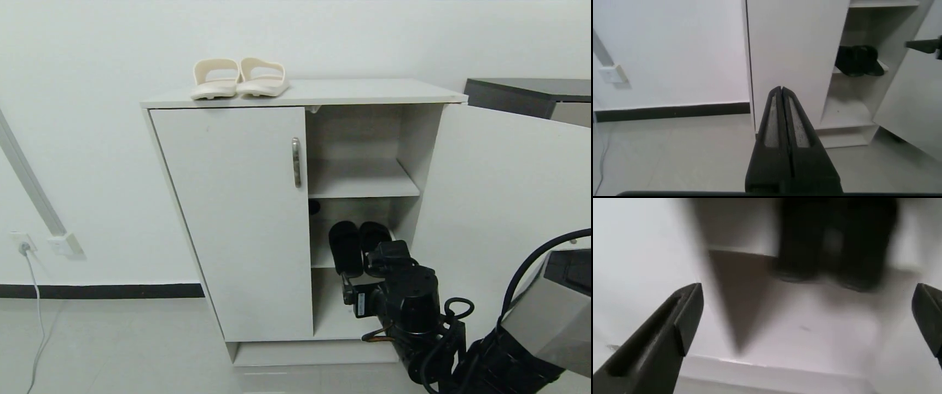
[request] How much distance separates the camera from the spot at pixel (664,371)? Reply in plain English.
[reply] About 92mm from the camera.
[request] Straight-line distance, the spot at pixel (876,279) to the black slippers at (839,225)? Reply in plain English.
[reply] Around 73mm, point to point.
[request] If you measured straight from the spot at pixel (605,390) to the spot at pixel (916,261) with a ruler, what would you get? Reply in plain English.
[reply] About 325mm.
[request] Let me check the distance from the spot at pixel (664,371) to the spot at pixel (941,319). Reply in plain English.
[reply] I'd say 97mm.
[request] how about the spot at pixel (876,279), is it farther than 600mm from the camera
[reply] No
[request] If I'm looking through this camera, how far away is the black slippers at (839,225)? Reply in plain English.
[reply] I'd estimate 311mm.
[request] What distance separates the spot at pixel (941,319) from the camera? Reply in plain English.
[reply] Its depth is about 97mm.
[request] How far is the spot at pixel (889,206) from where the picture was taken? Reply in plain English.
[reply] The depth is 305mm.
